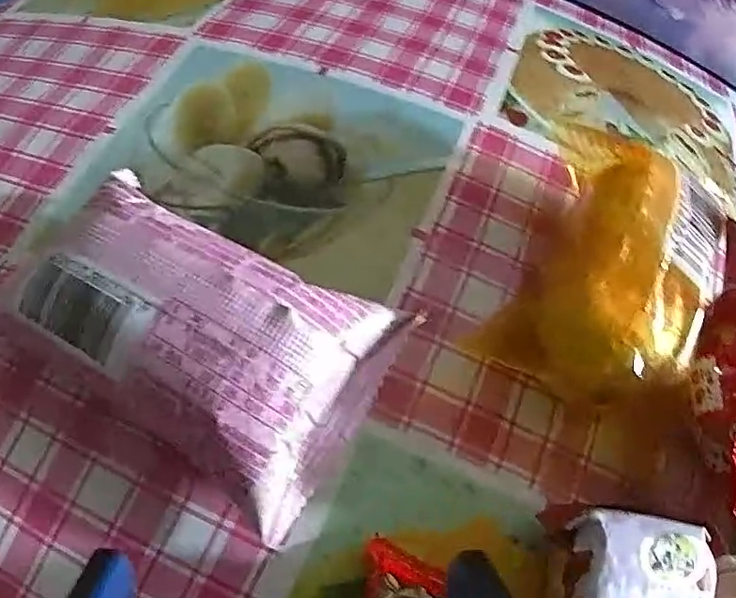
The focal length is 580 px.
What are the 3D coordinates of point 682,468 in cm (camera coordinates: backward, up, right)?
(-15.5, -4.7, 10.0)

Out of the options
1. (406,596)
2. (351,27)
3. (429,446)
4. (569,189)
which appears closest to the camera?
(406,596)

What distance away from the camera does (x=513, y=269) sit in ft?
0.596

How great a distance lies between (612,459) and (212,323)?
0.118 meters

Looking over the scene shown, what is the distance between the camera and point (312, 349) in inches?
4.83

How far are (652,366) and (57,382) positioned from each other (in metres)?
0.160

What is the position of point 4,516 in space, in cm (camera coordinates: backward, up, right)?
(-12.4, -5.6, -9.7)

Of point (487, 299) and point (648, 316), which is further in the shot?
point (487, 299)

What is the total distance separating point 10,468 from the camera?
0.429ft

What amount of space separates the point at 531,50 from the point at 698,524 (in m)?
0.210

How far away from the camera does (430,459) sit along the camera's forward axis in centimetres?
14.7

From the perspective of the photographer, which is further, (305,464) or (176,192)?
(176,192)

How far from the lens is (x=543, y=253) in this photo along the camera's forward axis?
7.36 inches

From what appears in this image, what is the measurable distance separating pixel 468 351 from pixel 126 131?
14.4cm

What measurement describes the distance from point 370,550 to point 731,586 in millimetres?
109

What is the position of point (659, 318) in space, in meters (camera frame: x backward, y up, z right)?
(-0.132, -0.002, 0.073)

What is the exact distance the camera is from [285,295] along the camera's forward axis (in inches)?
4.95

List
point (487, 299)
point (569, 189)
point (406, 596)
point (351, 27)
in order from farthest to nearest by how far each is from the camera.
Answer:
point (351, 27), point (569, 189), point (487, 299), point (406, 596)

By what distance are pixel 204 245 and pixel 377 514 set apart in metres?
0.079

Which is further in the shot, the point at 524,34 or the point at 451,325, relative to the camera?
the point at 524,34

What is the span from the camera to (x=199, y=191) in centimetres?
18.4

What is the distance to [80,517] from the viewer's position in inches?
5.02

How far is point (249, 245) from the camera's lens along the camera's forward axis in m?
0.174
